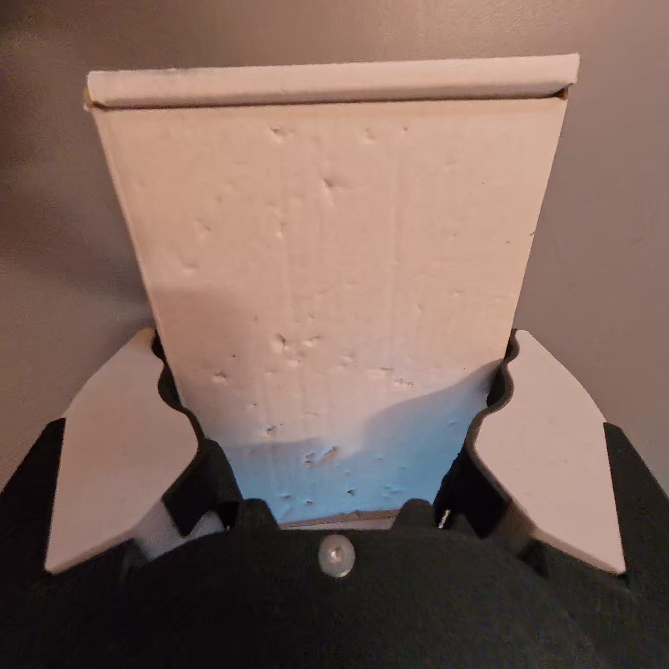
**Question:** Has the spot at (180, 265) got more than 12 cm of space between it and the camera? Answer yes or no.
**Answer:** no

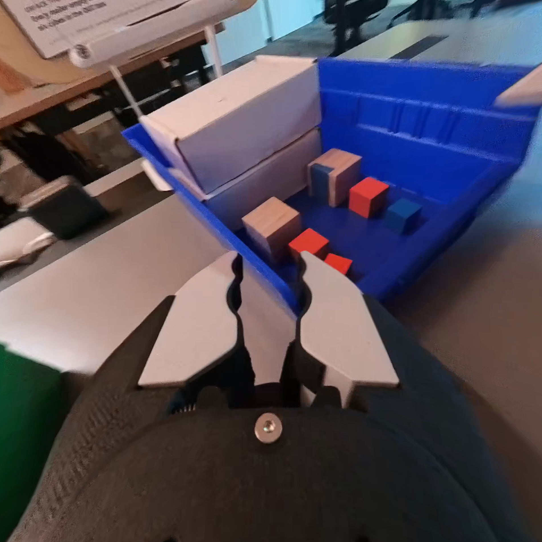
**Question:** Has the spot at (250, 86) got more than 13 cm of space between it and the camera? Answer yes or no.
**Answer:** yes

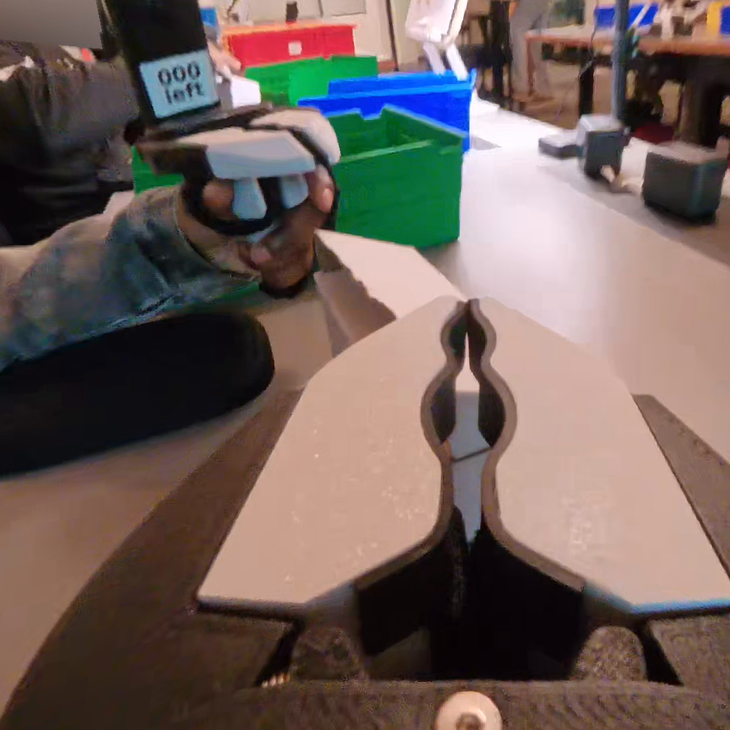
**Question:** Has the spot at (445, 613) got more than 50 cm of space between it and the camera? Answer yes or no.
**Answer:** no

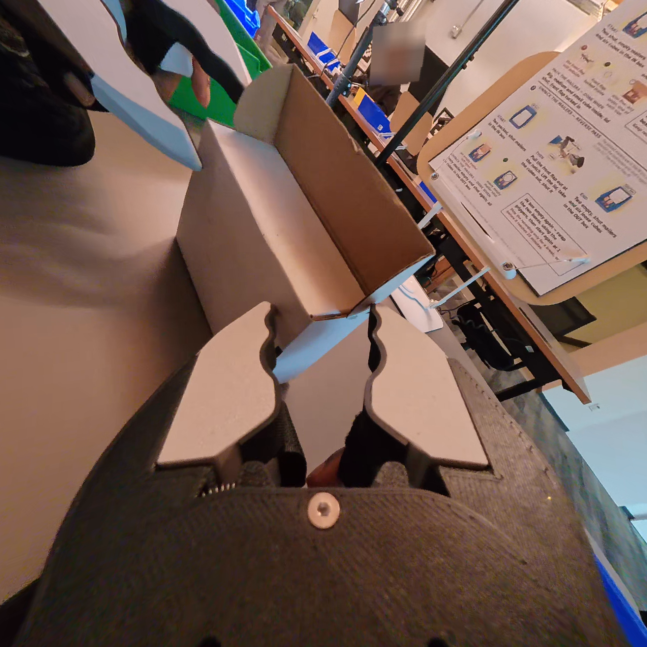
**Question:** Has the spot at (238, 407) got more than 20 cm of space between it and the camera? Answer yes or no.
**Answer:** no

